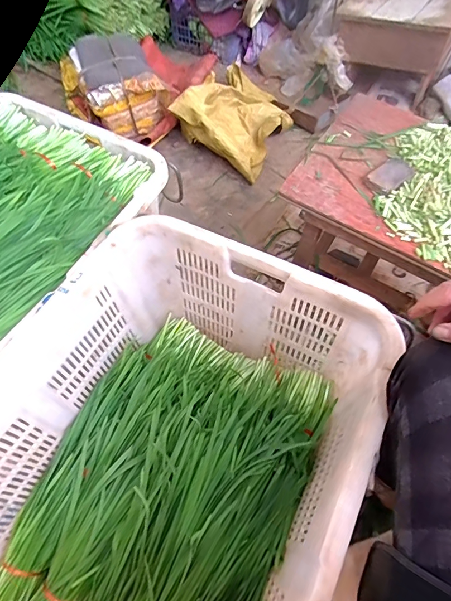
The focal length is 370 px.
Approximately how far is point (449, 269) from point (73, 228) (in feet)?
2.025

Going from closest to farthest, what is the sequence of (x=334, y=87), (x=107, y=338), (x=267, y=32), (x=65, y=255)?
(x=65, y=255)
(x=107, y=338)
(x=334, y=87)
(x=267, y=32)

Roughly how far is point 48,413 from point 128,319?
211 mm

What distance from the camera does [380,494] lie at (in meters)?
0.684

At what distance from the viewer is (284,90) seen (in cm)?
178.9

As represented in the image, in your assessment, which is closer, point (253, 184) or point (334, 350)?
point (334, 350)

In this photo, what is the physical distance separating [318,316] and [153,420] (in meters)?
0.333

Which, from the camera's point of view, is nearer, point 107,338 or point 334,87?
point 107,338

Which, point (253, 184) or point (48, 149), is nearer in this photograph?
point (48, 149)

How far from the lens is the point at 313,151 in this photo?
723 millimetres

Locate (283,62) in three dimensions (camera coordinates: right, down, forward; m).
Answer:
(0.282, -1.154, 1.778)

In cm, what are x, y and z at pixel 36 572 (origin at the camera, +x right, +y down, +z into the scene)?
(-30.7, 44.2, 59.6)

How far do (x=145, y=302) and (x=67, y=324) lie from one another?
0.636 feet

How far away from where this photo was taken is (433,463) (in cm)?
34.2

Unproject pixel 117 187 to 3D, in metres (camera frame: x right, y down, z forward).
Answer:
(-0.209, -0.219, 0.713)

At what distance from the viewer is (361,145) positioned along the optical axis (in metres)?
0.735

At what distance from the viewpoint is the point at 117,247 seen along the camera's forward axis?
60.1cm

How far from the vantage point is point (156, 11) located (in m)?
1.761

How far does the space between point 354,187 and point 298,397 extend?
1.300ft

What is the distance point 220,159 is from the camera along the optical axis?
1.380m

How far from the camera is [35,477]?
2.109 ft

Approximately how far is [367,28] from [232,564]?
6.537 ft

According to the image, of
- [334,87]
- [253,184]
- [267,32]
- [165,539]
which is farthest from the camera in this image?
[267,32]
